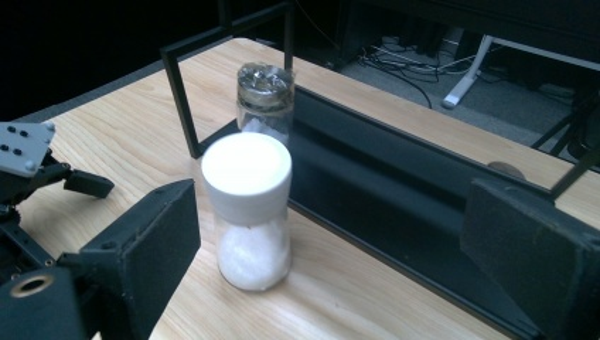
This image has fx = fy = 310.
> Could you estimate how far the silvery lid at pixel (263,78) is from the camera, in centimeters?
approx. 28.5 cm
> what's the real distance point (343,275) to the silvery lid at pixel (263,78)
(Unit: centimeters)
approx. 19.6 cm
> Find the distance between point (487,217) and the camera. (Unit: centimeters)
approx. 8.5 cm
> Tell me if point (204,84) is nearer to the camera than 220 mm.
no
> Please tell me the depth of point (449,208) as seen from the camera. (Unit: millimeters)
approx. 334 mm
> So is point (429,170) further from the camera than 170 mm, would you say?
yes
